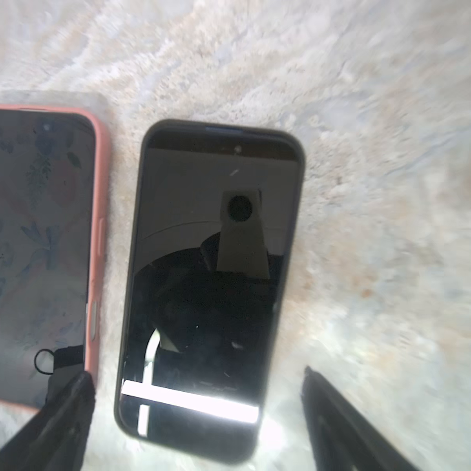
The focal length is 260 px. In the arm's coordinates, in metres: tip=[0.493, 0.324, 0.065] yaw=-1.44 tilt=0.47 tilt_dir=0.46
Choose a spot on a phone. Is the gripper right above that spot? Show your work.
Phone: at (219, 187)
Spot straight below the gripper: (206, 346)
Gap right in the picture ≈ 0.006 m
Gap up in the picture ≈ 0.070 m
Picture right, in the arm's axes = (cos(yaw), sin(yaw)) = (cos(-1.44), sin(-1.44)) = (0.130, -0.991)
Picture up, in the arm's axes = (-sin(yaw), cos(yaw)) = (0.991, 0.130)
Move = gap right × picture right + gap up × picture up = 0.006 × (0.130, -0.991) + 0.070 × (0.991, 0.130) = (0.070, 0.003) m
Goal = tip + move = (0.493, 0.324) + (0.070, 0.003) = (0.563, 0.327) m
Distance to move = √(0.070² + 0.003²) = 0.070 m
Lined up (within 0.02 m)? 0.070 ≥ 0.02, so no
